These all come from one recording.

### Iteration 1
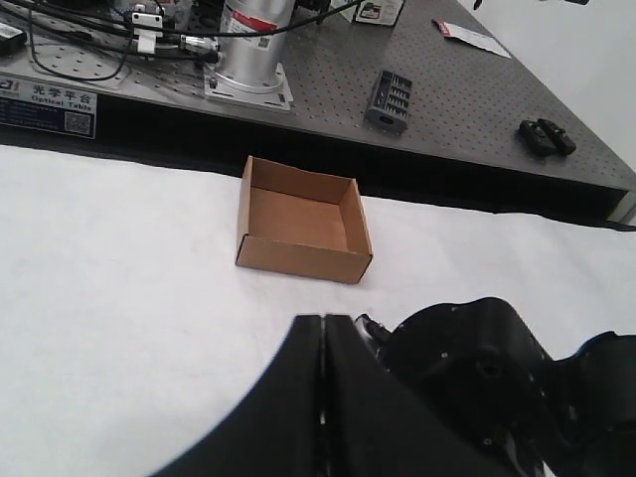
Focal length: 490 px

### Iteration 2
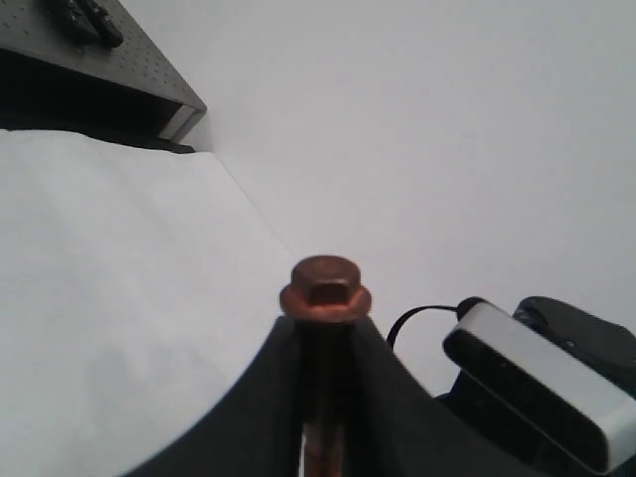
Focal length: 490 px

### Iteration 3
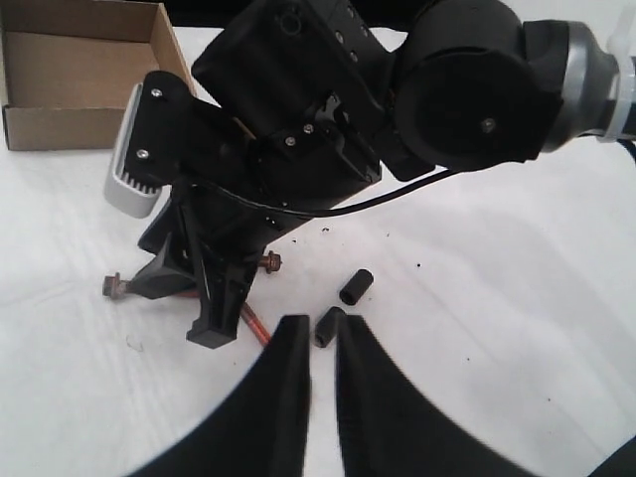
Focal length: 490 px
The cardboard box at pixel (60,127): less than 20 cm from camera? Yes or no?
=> No.
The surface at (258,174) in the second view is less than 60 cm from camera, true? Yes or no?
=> No.
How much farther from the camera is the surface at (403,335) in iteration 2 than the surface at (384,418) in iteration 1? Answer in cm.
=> 67.1 cm.
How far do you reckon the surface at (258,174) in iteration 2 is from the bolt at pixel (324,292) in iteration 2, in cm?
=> ~73.3 cm.
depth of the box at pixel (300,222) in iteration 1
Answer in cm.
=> ~64.7 cm.
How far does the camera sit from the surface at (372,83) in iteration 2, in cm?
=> ~73.2 cm.
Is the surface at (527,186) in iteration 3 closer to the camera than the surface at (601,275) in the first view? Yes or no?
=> Yes.
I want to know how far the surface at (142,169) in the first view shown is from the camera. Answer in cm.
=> ~62.9 cm.
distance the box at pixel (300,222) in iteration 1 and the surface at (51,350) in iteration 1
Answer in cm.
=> ~32.1 cm.
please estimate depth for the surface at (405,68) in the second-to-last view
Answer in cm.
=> ~71.0 cm.
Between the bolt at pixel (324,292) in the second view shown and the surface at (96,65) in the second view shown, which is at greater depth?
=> The surface at (96,65) in the second view shown.
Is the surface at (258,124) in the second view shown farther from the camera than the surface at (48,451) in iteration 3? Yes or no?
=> Yes.
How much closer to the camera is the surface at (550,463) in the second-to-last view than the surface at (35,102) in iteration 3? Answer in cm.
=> 27.0 cm.
